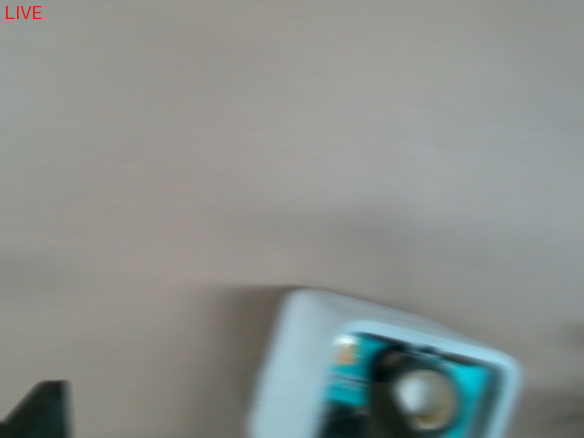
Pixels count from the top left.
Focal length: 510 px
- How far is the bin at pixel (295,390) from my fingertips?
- Approx. 8.7 inches.
